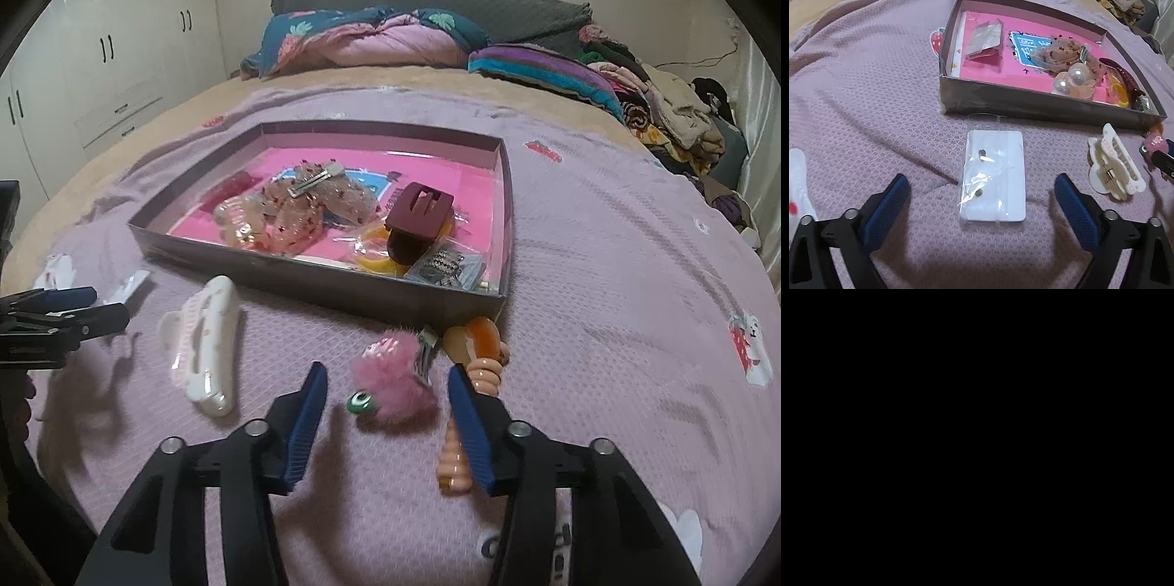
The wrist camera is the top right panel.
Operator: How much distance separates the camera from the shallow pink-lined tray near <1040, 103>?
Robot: 13.8 cm
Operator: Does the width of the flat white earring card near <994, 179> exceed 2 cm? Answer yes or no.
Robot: yes
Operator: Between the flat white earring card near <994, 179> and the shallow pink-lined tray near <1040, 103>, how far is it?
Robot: 6.9 cm
